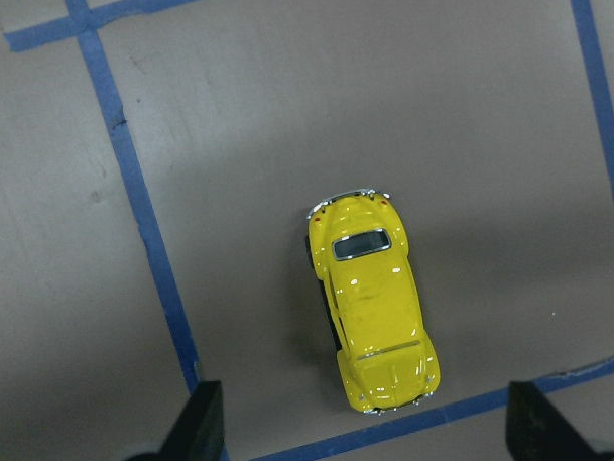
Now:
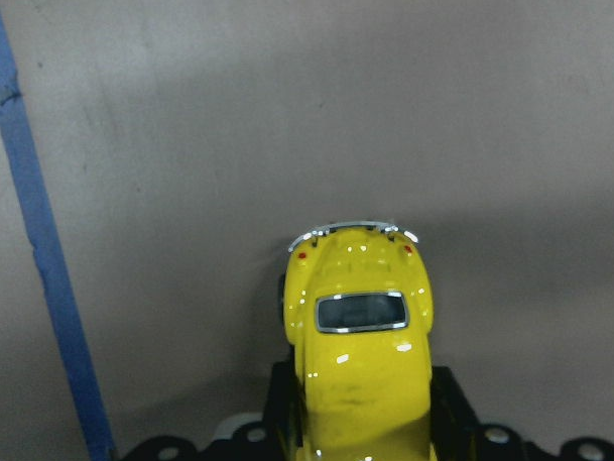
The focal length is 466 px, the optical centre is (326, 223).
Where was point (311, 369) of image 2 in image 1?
[337, 286]
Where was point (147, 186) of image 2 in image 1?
[214, 177]
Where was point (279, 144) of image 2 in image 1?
[302, 143]
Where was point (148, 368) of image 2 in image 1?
[221, 304]
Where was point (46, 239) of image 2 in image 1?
[147, 218]
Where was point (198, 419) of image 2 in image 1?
[257, 337]
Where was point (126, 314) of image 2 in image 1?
[204, 266]
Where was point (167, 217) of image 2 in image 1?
[229, 198]
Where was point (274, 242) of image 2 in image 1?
[303, 210]
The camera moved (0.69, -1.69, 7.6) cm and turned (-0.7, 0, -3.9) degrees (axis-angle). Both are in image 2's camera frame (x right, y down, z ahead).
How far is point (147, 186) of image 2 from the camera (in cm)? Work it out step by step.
Match in image 1: (214, 177)
Lens distortion: small
Corrected for the turn = (214, 177) rotated by (0.7, 0, 3.9) degrees = (217, 164)
Disparity in x = 217 − 147 = 70 px
Pixels from centre = 217 − 326 = -109 px
Depth = (focal length × move right − pixels from centre × move ahead) ÷ disparity = (466 × 0.69 − (-109) × 7.6) ÷ 70 = (321.54 − (-828.4)) ÷ 70 = 1149.94 ÷ 70 = 16.4 cm
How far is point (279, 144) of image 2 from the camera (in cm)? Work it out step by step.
Match in image 1: (302, 143)
Lens distortion: small
Corrected for the turn = (302, 143) rotated by (0.7, 0, 3.9) degrees = (308, 136)
Disparity in x = 308 − 279 = 29 px
Pixels from centre = 308 − 326 = -18 px
Depth = (focal length × move right − pixels from centre × move ahead) ÷ disparity = (466 × 0.69 − (-18) × 7.6) ÷ 29 = (321.54 − (-136.8)) ÷ 29 = 458.34 ÷ 29 = 15.8 cm
